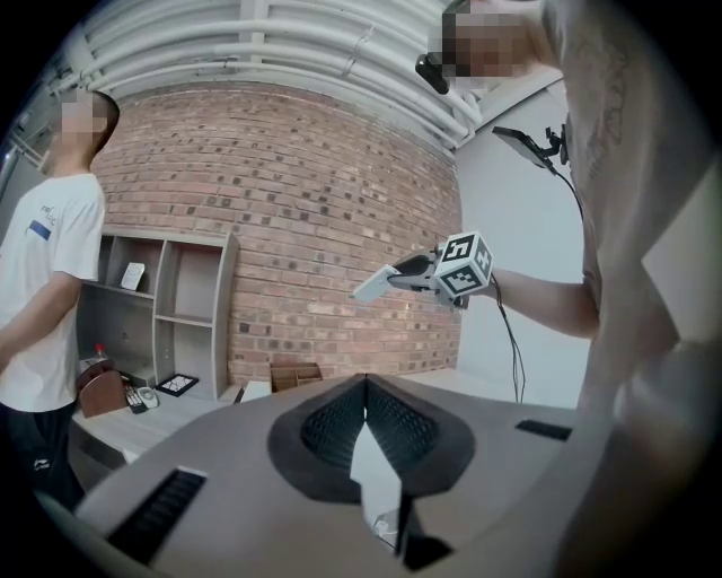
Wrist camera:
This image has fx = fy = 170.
Pixel <379, 235> is at a depth of 89 cm.
From where the picture was taken, pixel <297, 367> is about 62 cm away.
Pixel <240, 151> lies at roughly 61 cm from the camera.
